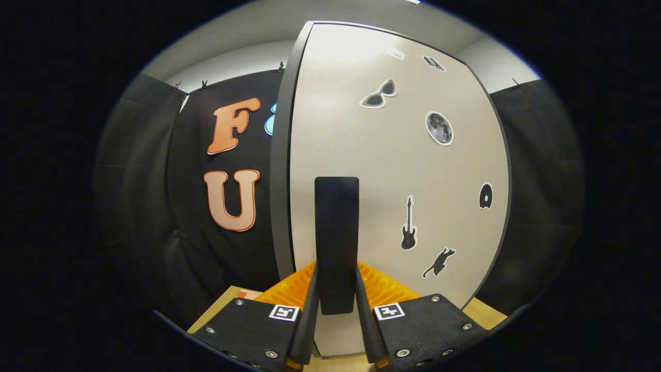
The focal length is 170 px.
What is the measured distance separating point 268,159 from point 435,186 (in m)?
0.581

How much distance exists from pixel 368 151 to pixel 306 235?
0.346 feet

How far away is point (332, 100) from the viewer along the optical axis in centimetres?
14.5

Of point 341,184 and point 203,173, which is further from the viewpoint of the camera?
point 203,173

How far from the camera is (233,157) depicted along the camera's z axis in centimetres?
58.4

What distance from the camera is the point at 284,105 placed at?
0.139 meters

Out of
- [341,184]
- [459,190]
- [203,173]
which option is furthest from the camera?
[203,173]

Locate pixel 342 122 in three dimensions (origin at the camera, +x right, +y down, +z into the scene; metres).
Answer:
(0.006, -0.077, 0.148)

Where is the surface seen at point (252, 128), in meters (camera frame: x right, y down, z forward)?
(-0.342, -0.306, 0.595)

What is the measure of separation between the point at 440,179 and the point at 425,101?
0.366ft

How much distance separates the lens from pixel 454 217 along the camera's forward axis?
0.565 ft

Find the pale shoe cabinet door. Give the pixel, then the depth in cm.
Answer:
[361, 154], 15.1 cm

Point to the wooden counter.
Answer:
(220, 310)

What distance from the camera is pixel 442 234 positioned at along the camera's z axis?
0.560 ft

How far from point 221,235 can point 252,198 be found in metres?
0.241

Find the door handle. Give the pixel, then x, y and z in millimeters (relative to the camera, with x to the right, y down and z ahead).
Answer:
[337, 243], at (2, 43, 121)

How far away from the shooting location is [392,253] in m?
0.160

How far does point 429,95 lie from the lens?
0.158m

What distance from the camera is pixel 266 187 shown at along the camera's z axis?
594 millimetres

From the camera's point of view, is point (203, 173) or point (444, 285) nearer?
point (444, 285)
